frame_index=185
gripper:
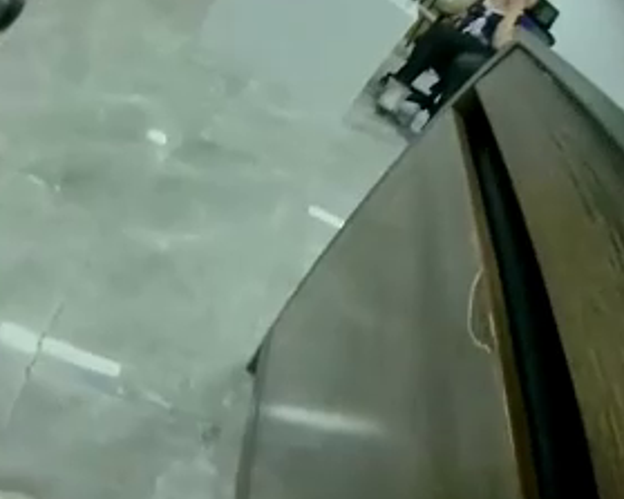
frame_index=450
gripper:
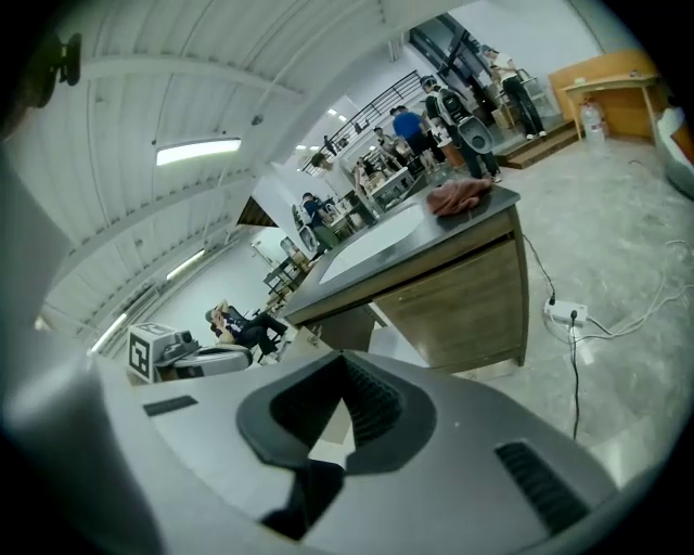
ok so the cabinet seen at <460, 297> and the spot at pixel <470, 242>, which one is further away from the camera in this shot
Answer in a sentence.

From the camera's viewpoint, the farther of the cabinet seen at <460, 297> and the spot at pixel <470, 242> is the cabinet seen at <460, 297>.

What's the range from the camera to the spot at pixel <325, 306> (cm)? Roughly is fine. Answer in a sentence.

From where the picture was taken, the spot at pixel <325, 306> is about 52 cm away.

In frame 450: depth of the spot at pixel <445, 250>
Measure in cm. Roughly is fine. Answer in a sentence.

Looking through the camera, the spot at pixel <445, 250> is about 30 cm away.

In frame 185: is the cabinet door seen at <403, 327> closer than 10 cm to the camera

No

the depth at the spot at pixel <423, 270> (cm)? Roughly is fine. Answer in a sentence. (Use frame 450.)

From where the picture was taken, the spot at pixel <423, 270> is about 35 cm away.

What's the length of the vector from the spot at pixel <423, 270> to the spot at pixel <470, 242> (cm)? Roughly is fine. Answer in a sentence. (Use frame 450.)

The real-world distance between the spot at pixel <423, 270> and the spot at pixel <470, 242> is approximately 11 cm.

